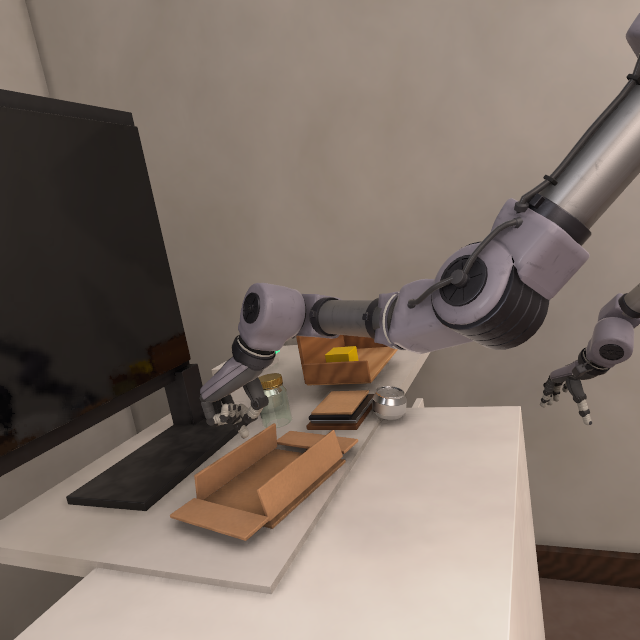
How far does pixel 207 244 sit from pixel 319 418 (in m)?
1.035

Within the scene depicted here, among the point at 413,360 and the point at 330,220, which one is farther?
the point at 330,220

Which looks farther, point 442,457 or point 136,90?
point 136,90

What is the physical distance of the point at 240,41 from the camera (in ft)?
5.312

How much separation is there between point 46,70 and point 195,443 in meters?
1.699

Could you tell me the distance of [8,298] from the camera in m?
0.784

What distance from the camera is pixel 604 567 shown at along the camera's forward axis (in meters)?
1.555

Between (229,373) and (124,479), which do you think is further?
(124,479)

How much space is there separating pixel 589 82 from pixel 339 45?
698 mm

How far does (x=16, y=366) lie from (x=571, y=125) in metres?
1.390

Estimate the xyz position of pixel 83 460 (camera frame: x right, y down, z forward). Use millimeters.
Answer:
(-913, 542, 1956)

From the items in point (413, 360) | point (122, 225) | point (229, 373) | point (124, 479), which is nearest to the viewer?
point (229, 373)

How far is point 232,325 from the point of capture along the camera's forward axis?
1.892 m

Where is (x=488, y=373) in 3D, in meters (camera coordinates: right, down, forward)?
(0.524, 0.166, 1.576)

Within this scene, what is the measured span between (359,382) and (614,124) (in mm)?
783

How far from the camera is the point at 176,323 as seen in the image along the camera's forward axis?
1.137 meters

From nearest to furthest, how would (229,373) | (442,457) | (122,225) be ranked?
(229,373)
(442,457)
(122,225)

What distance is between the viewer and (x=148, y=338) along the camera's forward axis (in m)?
1.053

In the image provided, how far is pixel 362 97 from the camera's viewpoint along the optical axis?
59.81 inches

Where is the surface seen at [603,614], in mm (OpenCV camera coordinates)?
(818, 850, 1463)

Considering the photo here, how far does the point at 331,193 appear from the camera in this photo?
1627mm

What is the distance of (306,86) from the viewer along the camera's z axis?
61.98 inches

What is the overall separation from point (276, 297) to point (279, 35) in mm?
1221
